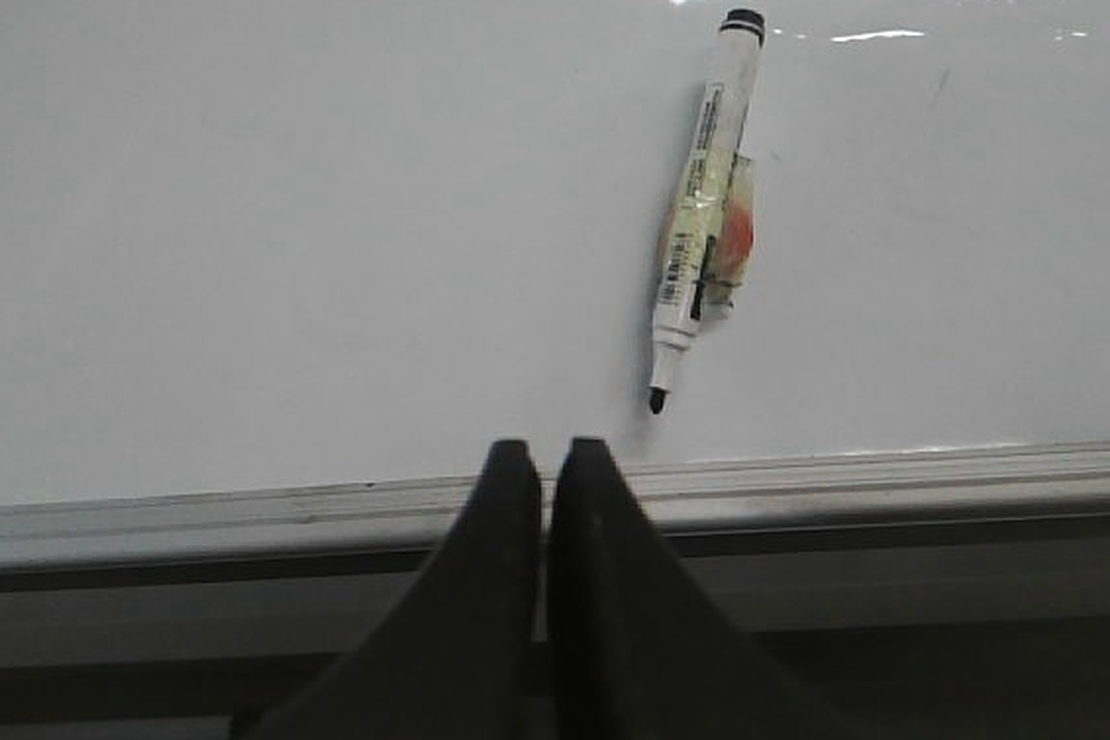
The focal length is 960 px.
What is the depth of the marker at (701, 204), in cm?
31.7
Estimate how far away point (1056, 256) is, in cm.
32.3
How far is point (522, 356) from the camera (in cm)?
32.2
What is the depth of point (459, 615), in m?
0.076
